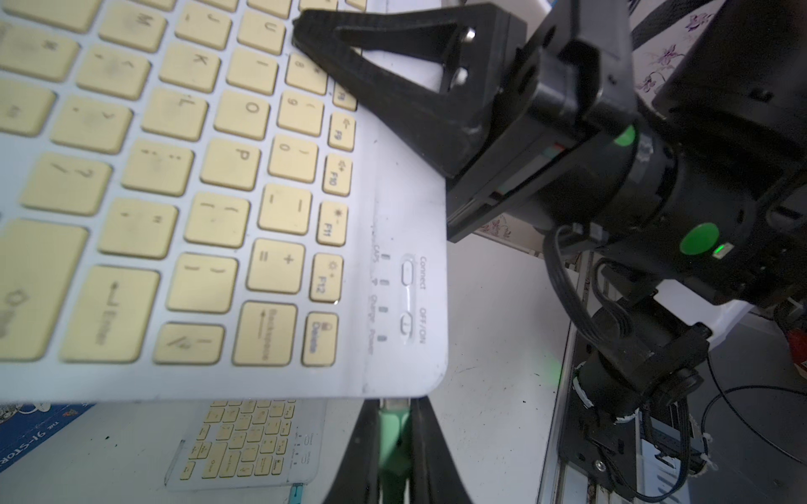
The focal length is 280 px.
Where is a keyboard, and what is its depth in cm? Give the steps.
Pixel: (250, 443)
Opposite edges: (178, 446), (321, 441)
Apparent size = sqrt((321 - 178)^2 + (446 - 441)^2) = 143 px
Physical size ≈ 14.9 cm
Distance from the camera = focal length * physical size / apparent size = 280 * 14.9 / 143 = 29.2 cm
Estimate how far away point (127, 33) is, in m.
0.09
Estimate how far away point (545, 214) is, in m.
0.12
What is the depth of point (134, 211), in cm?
7.5
